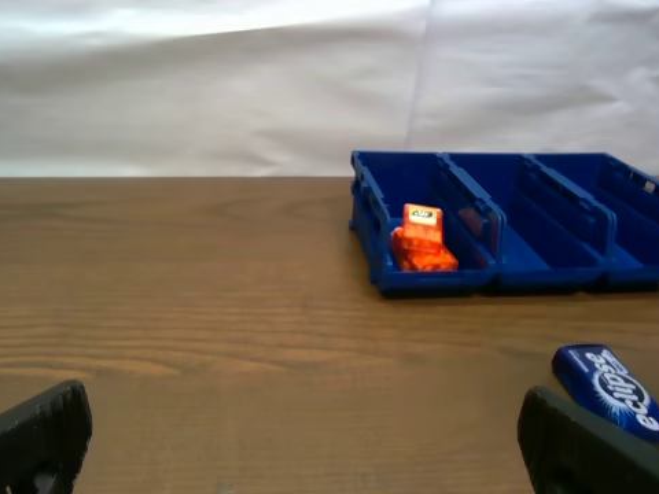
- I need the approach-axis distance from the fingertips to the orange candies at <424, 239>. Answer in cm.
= 29.9
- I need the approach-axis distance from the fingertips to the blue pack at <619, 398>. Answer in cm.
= 14.8
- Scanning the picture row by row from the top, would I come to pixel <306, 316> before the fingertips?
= yes
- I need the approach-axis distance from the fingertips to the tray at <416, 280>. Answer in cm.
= 25.5
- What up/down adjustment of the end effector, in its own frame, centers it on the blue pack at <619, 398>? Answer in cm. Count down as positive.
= 13.4
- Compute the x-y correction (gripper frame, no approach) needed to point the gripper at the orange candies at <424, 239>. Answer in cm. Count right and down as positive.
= 9.8, 9.8
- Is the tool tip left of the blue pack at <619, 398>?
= yes
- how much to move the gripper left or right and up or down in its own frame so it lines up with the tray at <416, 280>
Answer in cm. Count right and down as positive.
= 8.5, 11.6
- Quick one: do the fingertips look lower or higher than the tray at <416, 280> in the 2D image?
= lower
